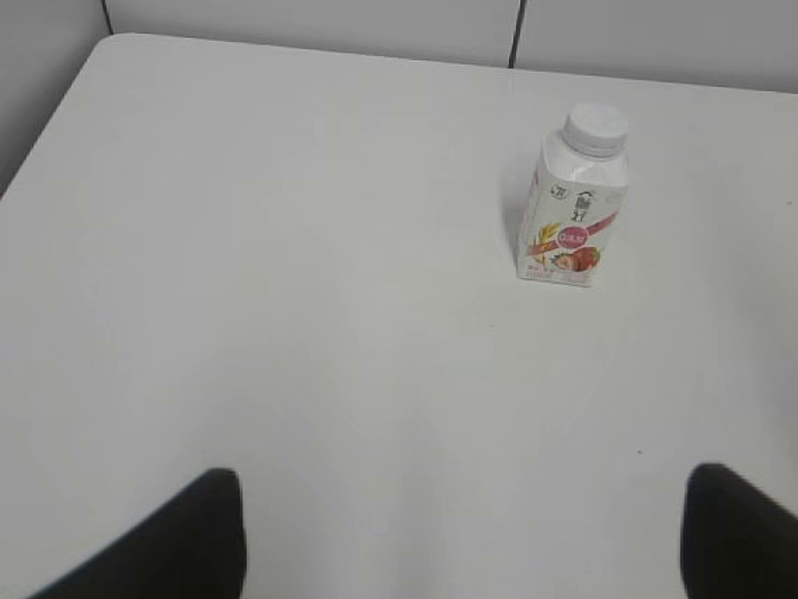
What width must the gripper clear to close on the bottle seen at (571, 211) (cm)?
I'd say 5.9 cm.

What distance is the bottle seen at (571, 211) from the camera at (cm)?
Roughly 44.4 cm from the viewpoint.

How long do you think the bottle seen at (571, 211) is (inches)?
Looks like 4.8 in.

